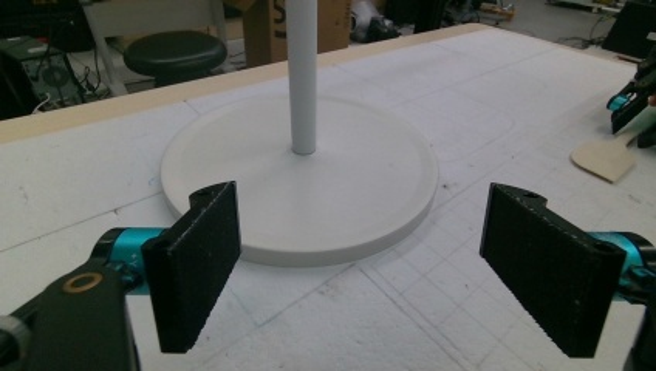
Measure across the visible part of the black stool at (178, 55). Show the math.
Physical span ≈ 31.2 cm
Edge pixels: (127, 66), (225, 46)
Span in the image = sqrt((225 - 127)^2 + (66 - 46)^2) = 100 px
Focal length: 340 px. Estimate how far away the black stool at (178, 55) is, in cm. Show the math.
Distance = focal length * physical span / span in the image = 340 * 31.2 / 100 = 106.1 cm
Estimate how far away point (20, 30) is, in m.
2.027
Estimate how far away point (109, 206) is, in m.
0.217
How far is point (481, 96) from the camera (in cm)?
41.0
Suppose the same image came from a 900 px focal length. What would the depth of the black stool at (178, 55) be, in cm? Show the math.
Distance = focal length * physical span / span in the image = 900 * 31.2 / 100 = 280.8 cm
